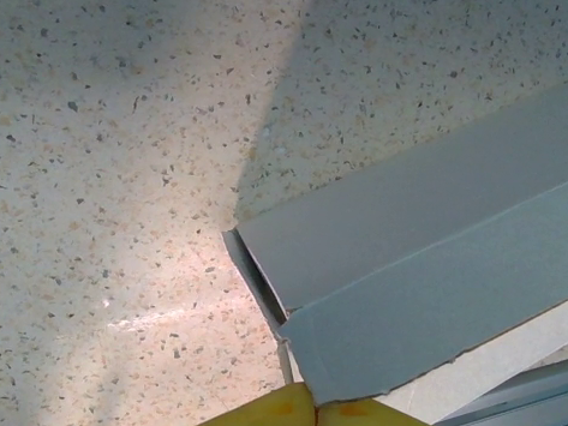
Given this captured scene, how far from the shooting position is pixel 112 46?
0.199 meters

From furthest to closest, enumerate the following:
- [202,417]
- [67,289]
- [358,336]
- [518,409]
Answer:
[518,409] > [202,417] > [67,289] > [358,336]

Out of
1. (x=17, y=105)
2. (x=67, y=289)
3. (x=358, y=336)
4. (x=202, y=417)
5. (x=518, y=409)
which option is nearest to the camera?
(x=358, y=336)

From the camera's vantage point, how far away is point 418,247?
0.416ft

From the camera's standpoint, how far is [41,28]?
0.192 m

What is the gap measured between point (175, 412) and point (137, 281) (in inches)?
2.98

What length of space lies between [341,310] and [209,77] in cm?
13.4

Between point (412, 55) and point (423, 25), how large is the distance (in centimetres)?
1.4

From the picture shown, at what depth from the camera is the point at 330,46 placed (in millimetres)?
217

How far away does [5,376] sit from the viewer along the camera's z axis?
219mm

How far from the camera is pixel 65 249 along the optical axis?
0.212 meters

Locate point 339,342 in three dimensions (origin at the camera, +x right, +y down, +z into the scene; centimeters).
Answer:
(1.3, 3.0, 10.7)

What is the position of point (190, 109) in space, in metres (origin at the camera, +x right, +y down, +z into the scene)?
(-0.041, -0.045, 0.211)

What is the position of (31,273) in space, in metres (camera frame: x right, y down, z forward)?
(-0.112, 0.027, 0.212)

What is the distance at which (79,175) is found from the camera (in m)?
0.207

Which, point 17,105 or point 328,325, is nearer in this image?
point 328,325

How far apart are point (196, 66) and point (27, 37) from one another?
0.065 metres

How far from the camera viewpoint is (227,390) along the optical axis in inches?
9.68

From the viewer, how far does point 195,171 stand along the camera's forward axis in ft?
0.712

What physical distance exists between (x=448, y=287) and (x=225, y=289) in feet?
0.456

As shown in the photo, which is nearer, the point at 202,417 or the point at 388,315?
the point at 388,315

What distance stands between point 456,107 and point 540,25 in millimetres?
61
